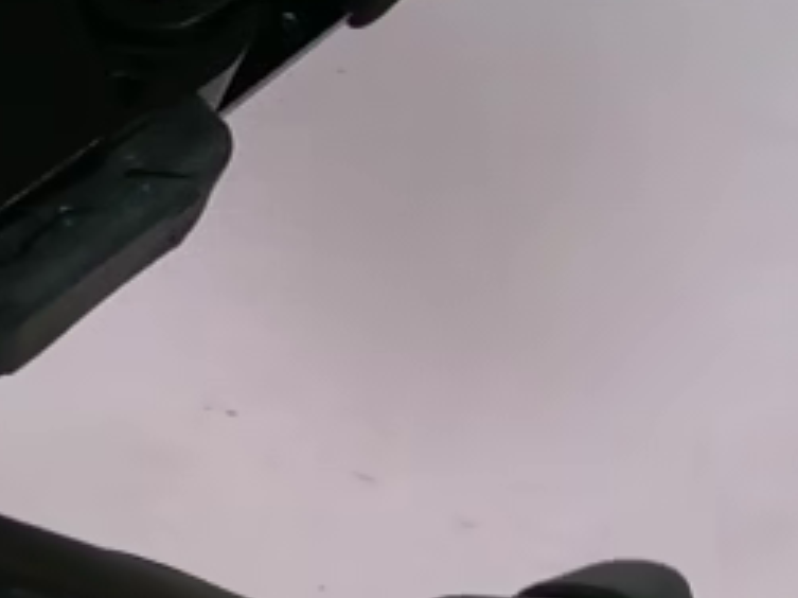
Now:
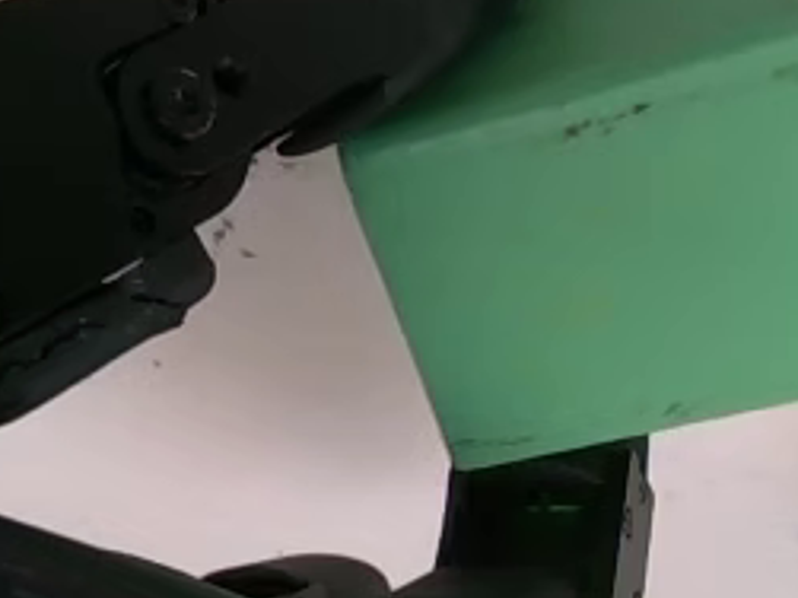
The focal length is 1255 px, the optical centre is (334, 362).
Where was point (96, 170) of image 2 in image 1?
on the gripper
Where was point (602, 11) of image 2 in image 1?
out of view
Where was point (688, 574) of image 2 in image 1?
out of view
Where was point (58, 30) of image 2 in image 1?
on the gripper
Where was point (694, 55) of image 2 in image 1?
out of view
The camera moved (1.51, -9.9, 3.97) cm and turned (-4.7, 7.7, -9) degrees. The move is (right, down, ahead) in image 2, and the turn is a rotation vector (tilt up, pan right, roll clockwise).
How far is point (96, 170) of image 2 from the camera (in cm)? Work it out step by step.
In image 1: it moves with the camera, so can't triangulate
Depth by eye ≈ 9.0 cm
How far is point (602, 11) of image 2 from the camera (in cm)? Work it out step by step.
In image 1: out of view, so can't triangulate
Depth by eye ≈ 12.0 cm
